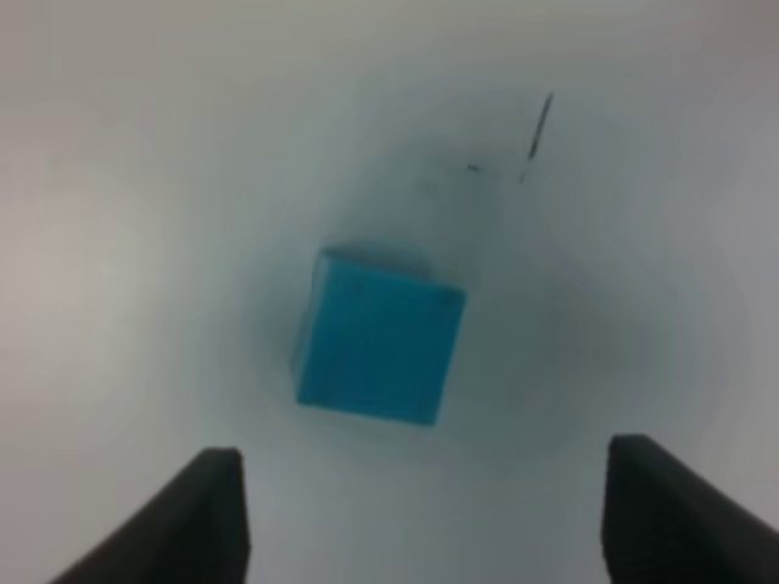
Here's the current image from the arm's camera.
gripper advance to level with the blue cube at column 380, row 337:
8 centimetres
